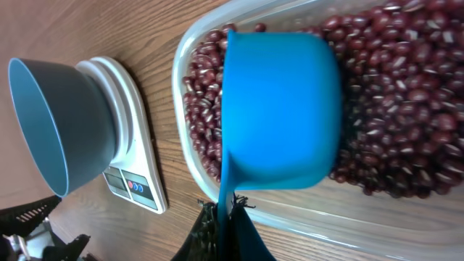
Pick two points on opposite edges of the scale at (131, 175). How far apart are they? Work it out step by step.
Actual size ≈ 21.8 cm
Edges: (102, 56), (140, 205)
Apparent size = √((140 − 102)² + (205 − 56)²) = 154 px
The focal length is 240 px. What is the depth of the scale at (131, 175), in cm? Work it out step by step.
Distance from the camera = focal length × actual size ÷ apparent size = 240 × 21.8 ÷ 154 = 34.0 cm
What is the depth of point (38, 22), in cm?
46.8
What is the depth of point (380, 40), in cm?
10.6
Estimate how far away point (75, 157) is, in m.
0.238
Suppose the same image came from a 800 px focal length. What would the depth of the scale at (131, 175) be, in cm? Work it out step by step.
Distance from the camera = focal length × actual size ÷ apparent size = 800 × 21.8 ÷ 154 = 113.2 cm
